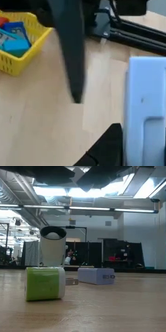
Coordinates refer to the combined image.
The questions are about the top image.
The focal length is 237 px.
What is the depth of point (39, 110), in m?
0.371
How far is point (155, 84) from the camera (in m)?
0.083
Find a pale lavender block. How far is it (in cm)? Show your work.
Position in the image: (144, 124)
Endpoints: (122, 139), (165, 143)
Apparent size = sqrt((165 - 122)^2 + (143 - 139)^2) = 43 px
True size: about 1.5 cm
Depth = focal length * true size / apparent size = 237 * 1.5 / 43 = 8.3 cm
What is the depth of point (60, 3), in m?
0.114
